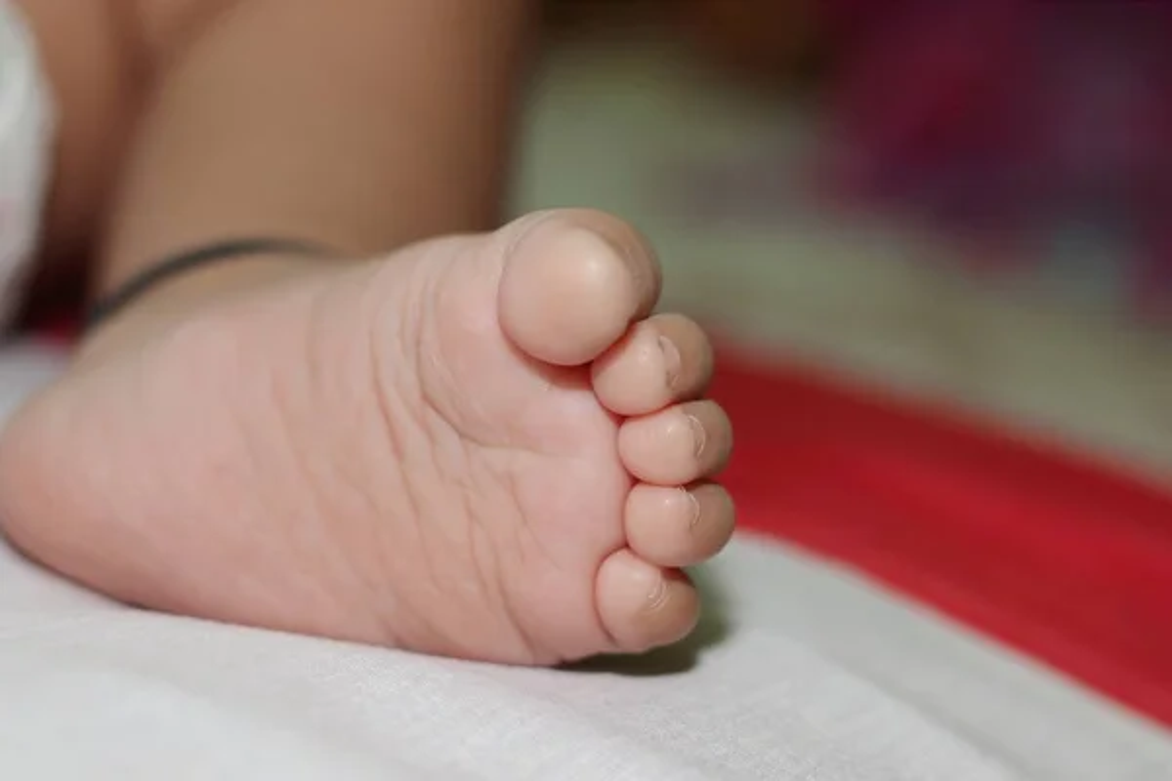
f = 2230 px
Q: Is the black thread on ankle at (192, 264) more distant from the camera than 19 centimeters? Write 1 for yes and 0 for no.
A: 1
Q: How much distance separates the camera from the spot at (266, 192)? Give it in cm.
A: ~26.1 centimeters
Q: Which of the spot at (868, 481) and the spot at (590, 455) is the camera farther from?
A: the spot at (868, 481)
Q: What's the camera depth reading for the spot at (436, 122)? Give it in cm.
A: ~27.8 centimeters
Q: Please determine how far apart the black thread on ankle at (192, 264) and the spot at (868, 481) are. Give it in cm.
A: ~9.0 centimeters
